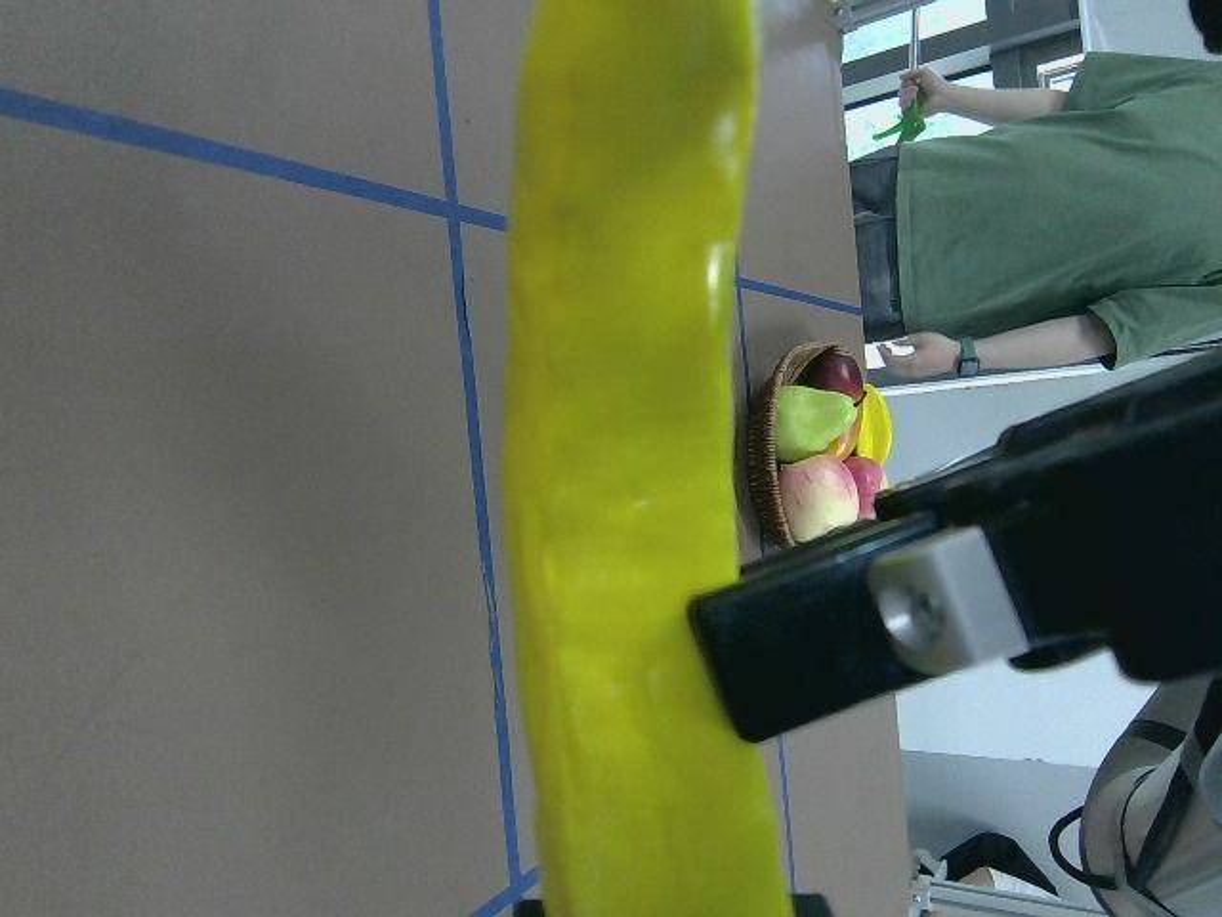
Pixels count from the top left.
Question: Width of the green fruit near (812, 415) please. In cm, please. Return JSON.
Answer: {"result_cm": 7.1}

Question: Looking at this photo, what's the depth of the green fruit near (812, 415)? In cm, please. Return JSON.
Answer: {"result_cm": 81.6}

